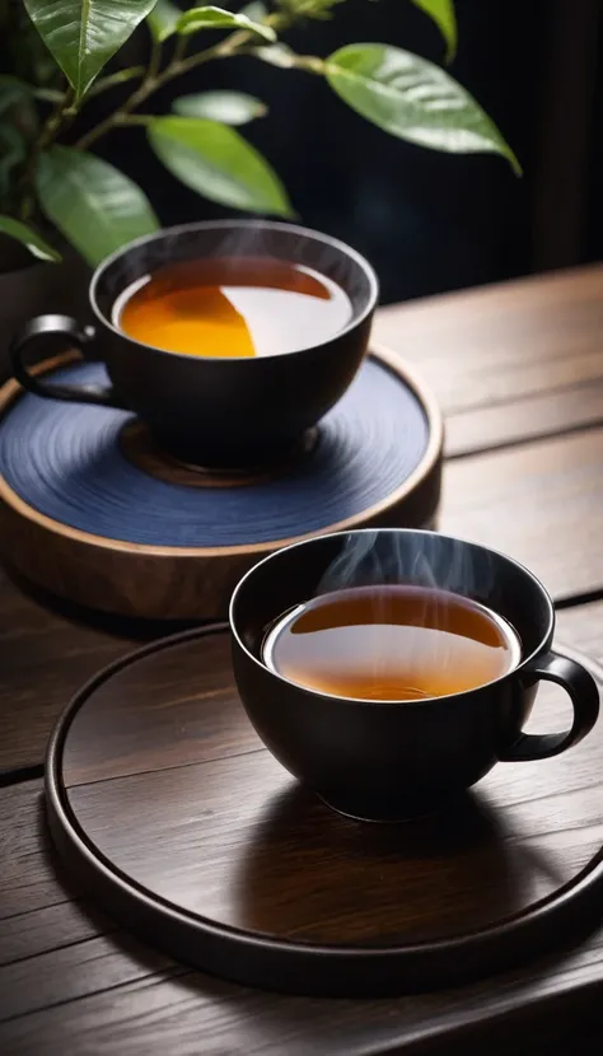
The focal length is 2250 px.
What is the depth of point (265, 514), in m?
0.759
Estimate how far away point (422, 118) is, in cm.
81.2
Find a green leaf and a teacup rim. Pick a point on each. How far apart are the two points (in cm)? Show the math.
Green leaf: pixel (412, 101), depth ~ 81.5 cm
Teacup rim: pixel (393, 702), depth ~ 59.8 cm
Gap across the image ~ 20.1 cm
Depth gap = 81.5 - 59.8 = 21.7 cm
Distance = sqrt(gap across the image**2 + depth gap**2) = sqrt(20.1**2 + 21.7**2) = 29.6 cm
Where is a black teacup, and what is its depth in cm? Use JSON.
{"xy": [201, 383], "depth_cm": 74.4}
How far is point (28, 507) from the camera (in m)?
0.758
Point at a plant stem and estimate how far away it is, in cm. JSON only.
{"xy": [177, 71], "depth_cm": 86.4}
